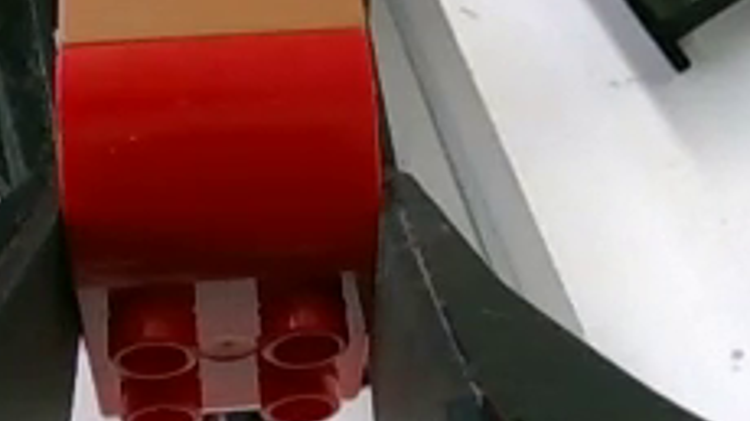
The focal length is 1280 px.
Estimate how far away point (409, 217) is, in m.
0.12
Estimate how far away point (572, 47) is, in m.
0.57
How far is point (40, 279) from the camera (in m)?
0.12
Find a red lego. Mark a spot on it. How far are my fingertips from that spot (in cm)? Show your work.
Where the fingertips would meet: at (226, 198), depth: about 14.9 cm
Red lego: at (223, 174), depth: about 13.1 cm
Forward = object depth - fingertip depth = 13.1 - 14.9 = -1.8 cm
Right of the fingertips: about 0.0 cm
Down from the fingertips: about -0.5 cm
Straight-line distance = sqrt(forward^2 + right^2 + down^2) = sqrt((-1.8)^2 + 0.0^2 + (-0.5)^2) = 1.9 cm
